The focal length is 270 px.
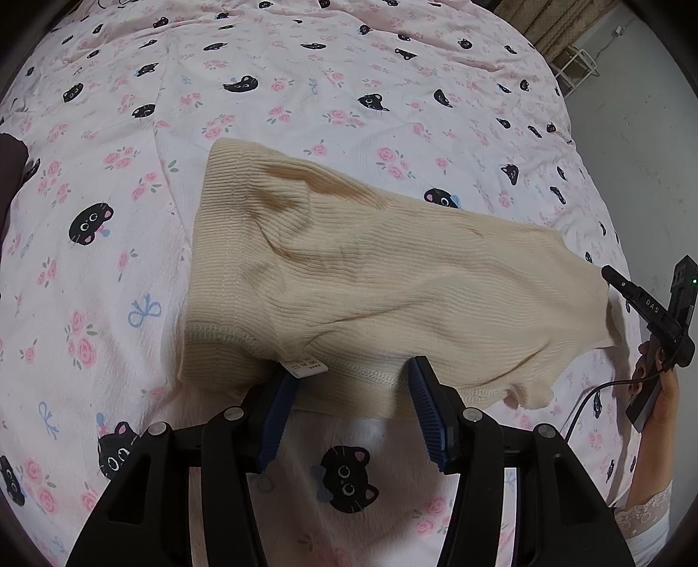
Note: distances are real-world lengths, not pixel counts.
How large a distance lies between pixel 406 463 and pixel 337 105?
0.842ft

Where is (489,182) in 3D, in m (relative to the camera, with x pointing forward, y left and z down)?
(0.214, -0.133, -0.108)

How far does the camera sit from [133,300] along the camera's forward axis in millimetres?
98

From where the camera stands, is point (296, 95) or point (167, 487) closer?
point (167, 487)

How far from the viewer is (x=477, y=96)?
0.300 m

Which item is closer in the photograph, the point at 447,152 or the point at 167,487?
the point at 167,487

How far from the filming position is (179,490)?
0.166 ft

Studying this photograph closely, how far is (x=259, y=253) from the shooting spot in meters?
0.113

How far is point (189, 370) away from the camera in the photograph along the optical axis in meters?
0.089

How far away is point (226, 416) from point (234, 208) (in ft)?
0.273

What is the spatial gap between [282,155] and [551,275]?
0.228 metres

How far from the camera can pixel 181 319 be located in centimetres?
10.3

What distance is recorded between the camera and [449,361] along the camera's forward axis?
12.5 cm

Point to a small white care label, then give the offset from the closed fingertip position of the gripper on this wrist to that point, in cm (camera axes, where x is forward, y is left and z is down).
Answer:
(308,367), offset (-2.8, 1.6, -0.6)

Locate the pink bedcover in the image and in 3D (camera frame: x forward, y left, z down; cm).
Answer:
[306,87], at (18.2, 3.8, -18.3)

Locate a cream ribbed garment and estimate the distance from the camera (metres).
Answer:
[371, 279], 0.127 metres

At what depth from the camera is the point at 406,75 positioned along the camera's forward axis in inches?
9.57

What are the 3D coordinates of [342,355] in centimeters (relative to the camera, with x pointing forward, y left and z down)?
(11.2, 0.3, 2.6)

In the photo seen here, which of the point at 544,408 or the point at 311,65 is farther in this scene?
the point at 311,65

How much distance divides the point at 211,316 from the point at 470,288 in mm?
133
